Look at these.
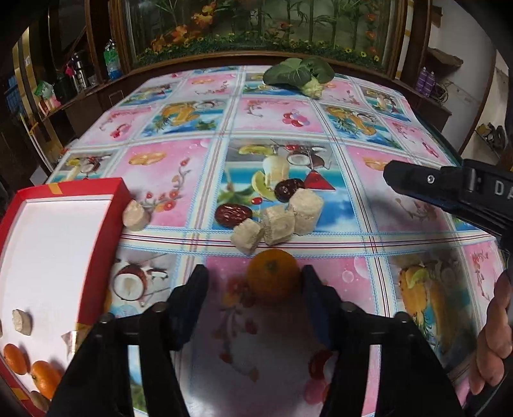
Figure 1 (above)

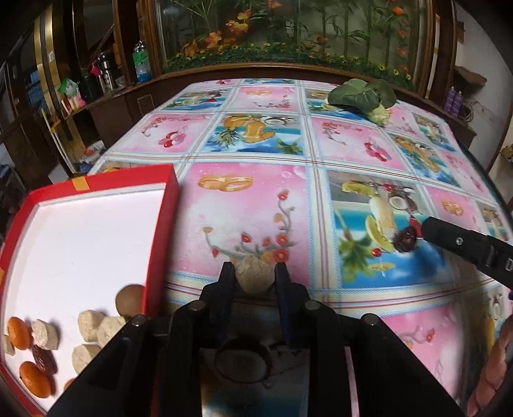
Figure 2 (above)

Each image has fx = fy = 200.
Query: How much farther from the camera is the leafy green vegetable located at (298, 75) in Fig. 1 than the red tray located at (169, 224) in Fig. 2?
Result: 0.152 meters.
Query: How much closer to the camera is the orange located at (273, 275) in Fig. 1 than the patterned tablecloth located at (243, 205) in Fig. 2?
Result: 0.064 meters.
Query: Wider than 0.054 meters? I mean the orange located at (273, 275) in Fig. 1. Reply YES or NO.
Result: NO.
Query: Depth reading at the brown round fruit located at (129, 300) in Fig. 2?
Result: ~0.094 meters.
